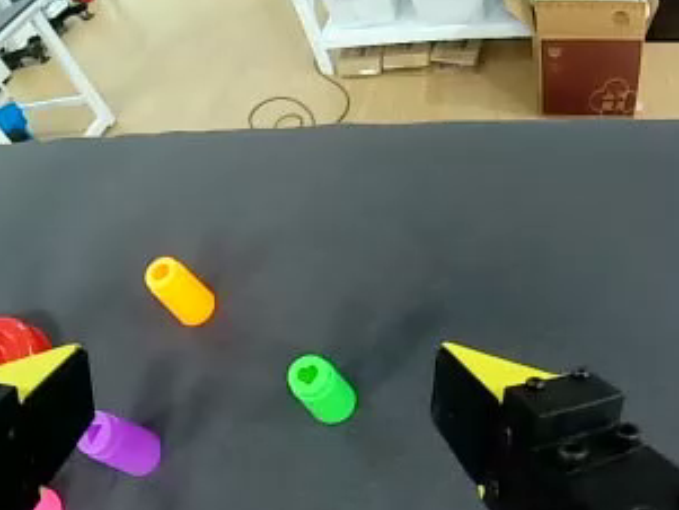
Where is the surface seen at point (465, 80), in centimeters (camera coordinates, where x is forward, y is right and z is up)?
(155.9, 45.7, 59.7)

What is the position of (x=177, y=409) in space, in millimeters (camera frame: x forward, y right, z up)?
(310, -110, -112)

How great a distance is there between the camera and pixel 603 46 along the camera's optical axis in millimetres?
1108

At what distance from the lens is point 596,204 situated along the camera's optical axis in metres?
0.305

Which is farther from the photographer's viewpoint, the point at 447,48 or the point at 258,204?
the point at 447,48

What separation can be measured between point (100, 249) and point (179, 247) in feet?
0.324

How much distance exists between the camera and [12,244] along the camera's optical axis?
1.562 feet

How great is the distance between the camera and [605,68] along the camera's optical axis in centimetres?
116.2

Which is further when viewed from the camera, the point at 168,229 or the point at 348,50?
the point at 348,50

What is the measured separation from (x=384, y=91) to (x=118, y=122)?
51.74 inches

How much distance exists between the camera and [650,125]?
0.322 metres

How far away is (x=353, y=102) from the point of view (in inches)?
64.84

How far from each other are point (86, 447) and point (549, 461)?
27.2 cm

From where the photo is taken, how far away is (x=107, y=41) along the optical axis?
9.279 feet

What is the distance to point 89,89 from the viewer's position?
1995mm

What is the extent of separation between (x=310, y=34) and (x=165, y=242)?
149.5 centimetres

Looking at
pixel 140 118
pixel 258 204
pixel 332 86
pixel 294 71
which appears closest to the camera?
pixel 258 204

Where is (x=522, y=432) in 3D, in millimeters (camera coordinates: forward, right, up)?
(76, 33, -32)

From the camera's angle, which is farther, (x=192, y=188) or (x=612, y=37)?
(x=612, y=37)

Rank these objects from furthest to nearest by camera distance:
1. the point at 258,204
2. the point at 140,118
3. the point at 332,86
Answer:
the point at 140,118, the point at 332,86, the point at 258,204

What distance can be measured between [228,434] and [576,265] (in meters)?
0.249

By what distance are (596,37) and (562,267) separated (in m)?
1.167

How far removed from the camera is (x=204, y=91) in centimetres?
200.4
